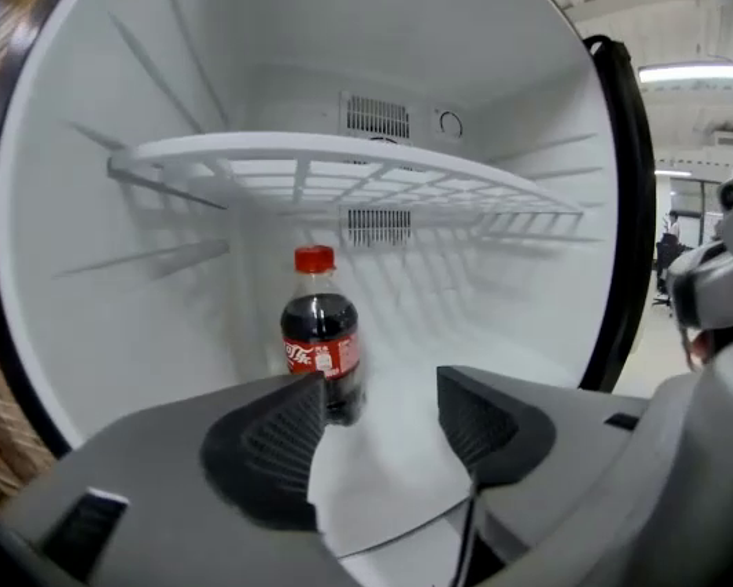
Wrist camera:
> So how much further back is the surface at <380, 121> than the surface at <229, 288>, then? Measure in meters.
0.039 meters
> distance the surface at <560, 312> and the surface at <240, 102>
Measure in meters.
0.437 meters
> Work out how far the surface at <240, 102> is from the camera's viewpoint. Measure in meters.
0.143 meters
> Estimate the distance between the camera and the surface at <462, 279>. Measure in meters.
0.319 meters
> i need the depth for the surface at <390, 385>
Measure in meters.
0.242 meters
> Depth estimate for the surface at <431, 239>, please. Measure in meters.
0.284 meters
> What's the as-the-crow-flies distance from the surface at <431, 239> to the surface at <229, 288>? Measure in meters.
0.257 meters
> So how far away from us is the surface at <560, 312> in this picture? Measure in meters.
0.202 meters
